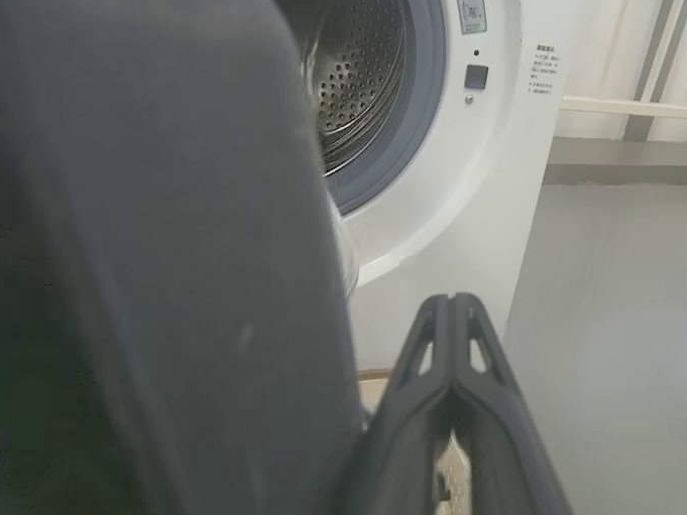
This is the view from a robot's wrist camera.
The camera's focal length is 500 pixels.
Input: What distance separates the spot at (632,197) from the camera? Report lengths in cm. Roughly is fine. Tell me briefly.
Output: Estimated at 132 cm.
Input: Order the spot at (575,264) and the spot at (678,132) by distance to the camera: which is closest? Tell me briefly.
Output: The spot at (575,264) sits closer.
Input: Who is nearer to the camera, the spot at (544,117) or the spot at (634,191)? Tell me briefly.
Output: Closer: the spot at (544,117)
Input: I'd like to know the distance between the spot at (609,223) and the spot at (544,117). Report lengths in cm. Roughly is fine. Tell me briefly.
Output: The distance is about 86 cm.
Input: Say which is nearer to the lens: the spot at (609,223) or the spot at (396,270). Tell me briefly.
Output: The spot at (396,270) sits closer.
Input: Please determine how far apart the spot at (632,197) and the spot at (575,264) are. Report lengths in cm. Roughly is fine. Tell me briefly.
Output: I get 47 cm.
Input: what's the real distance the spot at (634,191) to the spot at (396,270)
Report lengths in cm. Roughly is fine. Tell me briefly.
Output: My estimate is 115 cm.
